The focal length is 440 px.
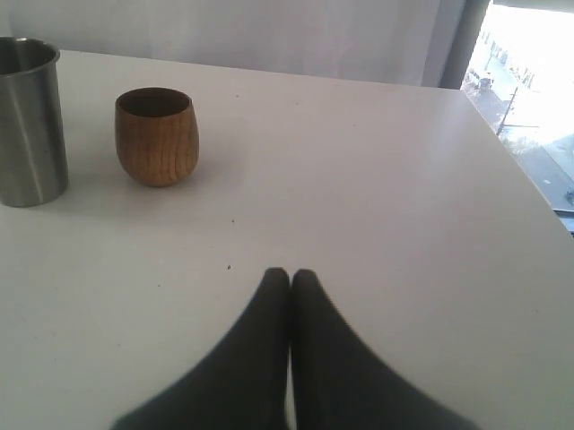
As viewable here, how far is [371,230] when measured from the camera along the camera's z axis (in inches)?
16.86

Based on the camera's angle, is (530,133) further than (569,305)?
Yes

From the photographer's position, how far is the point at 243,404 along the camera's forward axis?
0.198ft

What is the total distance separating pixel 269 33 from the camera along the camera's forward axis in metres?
0.752

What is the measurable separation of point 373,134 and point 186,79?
307 mm

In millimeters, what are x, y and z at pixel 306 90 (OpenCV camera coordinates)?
(33, -169, 705)

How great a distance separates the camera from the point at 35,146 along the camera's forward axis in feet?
1.232

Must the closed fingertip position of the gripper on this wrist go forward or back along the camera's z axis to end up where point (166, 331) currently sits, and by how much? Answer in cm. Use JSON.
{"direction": "forward", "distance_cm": 19.3}

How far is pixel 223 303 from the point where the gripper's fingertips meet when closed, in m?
0.229

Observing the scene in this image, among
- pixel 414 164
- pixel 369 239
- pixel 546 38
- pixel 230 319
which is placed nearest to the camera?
pixel 230 319

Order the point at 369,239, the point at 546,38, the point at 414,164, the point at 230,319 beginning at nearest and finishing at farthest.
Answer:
1. the point at 230,319
2. the point at 369,239
3. the point at 414,164
4. the point at 546,38

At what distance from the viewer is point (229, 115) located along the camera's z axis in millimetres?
606

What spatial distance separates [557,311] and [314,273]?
0.201 meters

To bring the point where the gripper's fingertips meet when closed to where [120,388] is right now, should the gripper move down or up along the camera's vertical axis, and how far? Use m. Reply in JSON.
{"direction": "down", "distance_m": 0.086}

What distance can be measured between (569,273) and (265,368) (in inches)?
16.75

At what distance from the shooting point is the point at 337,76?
0.803 metres

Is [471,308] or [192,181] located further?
[192,181]

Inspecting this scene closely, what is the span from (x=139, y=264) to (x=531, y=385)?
0.303 meters

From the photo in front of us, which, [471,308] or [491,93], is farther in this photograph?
[491,93]

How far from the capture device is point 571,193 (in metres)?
1.895

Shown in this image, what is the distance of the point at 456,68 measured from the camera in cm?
80.7

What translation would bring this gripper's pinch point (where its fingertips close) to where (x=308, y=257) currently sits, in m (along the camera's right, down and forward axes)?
(0.019, 0.021, 0.268)

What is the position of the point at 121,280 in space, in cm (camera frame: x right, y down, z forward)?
(-12.8, 6.7, 34.7)

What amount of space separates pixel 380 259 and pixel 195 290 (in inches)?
6.46

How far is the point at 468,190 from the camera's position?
506 millimetres

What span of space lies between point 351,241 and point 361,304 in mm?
75

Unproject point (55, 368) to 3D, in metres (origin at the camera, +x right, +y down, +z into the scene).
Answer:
(-0.146, 0.110, 0.283)
